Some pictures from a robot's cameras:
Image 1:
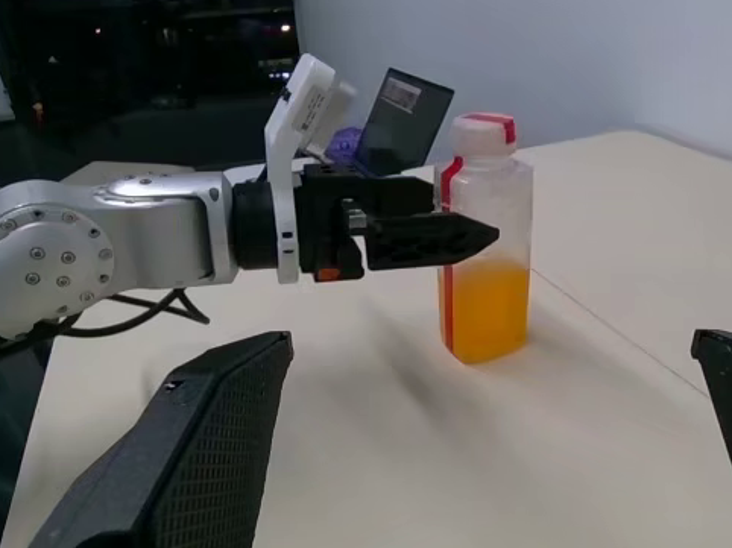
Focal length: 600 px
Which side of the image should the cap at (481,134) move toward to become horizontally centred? left
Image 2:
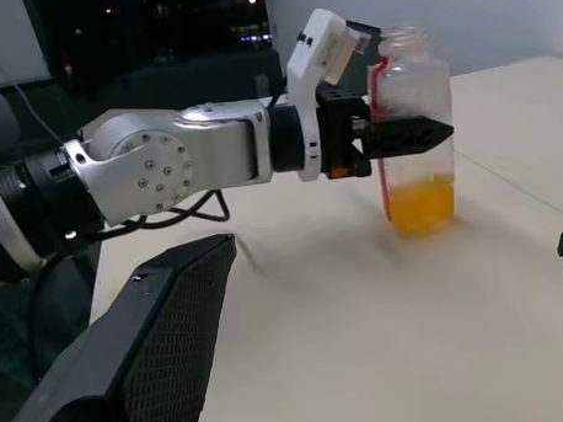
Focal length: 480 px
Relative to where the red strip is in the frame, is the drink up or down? down
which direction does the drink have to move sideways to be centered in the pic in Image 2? left
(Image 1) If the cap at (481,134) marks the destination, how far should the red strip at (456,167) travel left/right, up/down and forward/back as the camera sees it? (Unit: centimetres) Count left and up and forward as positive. [-1.4, 1.6, -1.1]
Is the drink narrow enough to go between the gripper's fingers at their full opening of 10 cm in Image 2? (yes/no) yes
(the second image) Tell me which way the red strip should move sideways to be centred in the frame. left
